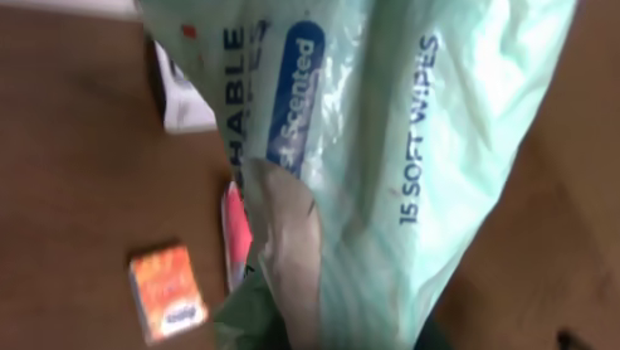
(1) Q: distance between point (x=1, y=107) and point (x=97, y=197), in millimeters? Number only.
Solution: 122
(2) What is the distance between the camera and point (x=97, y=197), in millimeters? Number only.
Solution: 421
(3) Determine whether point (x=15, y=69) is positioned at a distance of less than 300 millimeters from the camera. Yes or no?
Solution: No
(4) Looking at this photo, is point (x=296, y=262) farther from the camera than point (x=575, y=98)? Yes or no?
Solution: No
